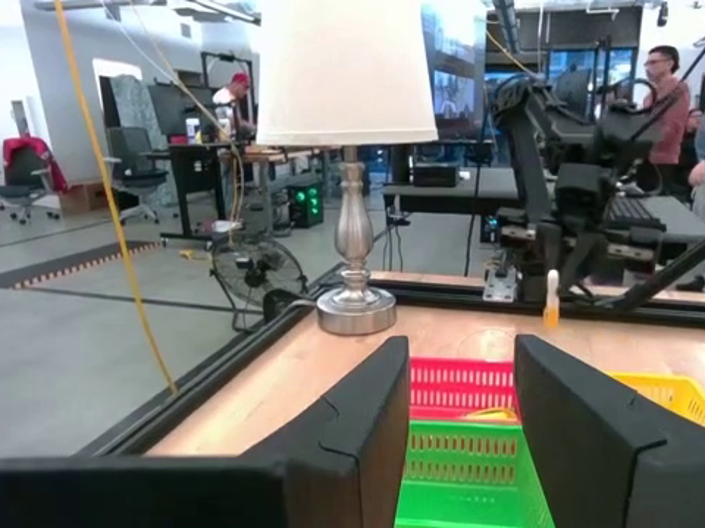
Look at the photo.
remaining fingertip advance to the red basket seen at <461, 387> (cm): 36.1
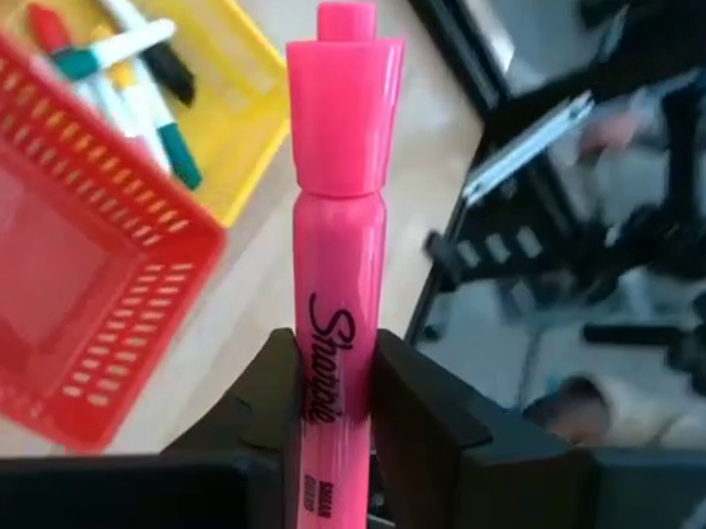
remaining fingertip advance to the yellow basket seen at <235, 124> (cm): 22.4
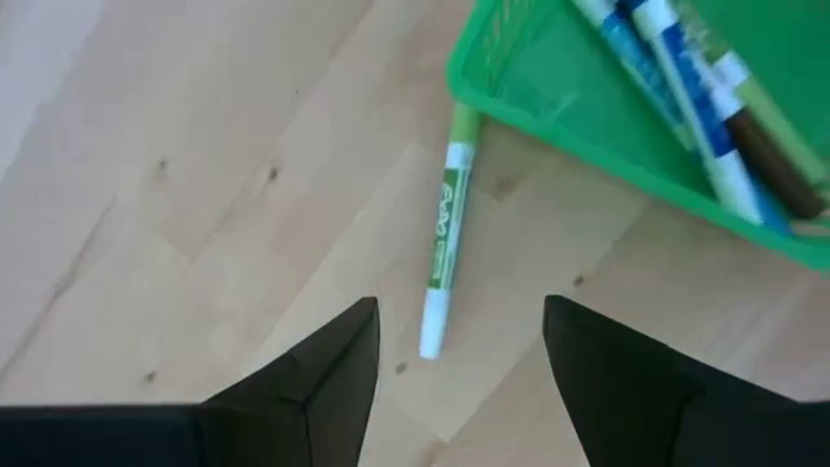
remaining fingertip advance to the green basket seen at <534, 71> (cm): 8.1
